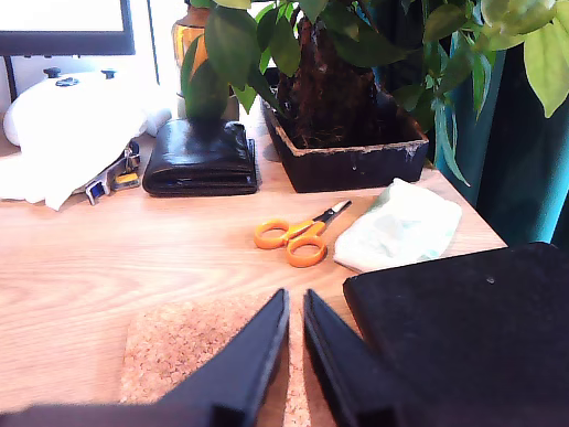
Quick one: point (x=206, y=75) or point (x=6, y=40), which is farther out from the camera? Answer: Point (x=206, y=75) lies farther out.
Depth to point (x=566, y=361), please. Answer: Approximately 249 millimeters.
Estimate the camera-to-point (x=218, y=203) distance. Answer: The camera is 417 millimeters from point (x=218, y=203).
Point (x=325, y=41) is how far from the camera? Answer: 433 millimeters or so.
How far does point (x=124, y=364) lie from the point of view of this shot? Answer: That's 272 millimeters.
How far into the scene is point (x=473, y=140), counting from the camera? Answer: Point (x=473, y=140) sits about 529 millimeters away.
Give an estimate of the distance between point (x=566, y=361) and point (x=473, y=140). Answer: I get 324 millimeters.
